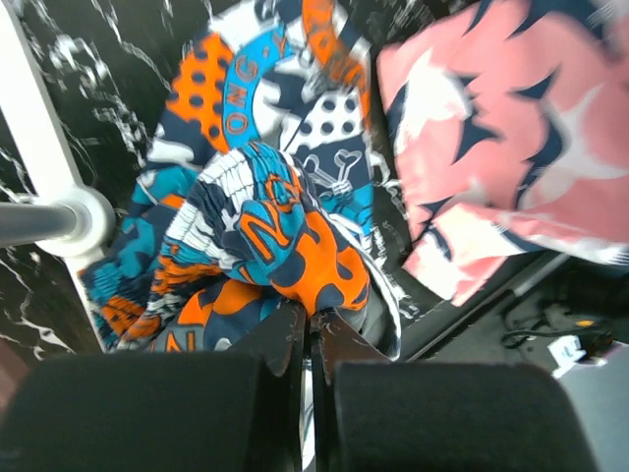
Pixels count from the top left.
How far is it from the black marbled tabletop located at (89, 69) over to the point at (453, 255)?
14.9 in
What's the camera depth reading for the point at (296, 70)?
13.0 in
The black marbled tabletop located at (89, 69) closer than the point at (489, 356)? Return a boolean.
True
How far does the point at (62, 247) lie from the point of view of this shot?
11.7 in
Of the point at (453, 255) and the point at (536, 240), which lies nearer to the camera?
The point at (536, 240)
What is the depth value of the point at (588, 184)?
13.4 in
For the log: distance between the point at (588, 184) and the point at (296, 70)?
11.0 in
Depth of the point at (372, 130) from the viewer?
15.0 in
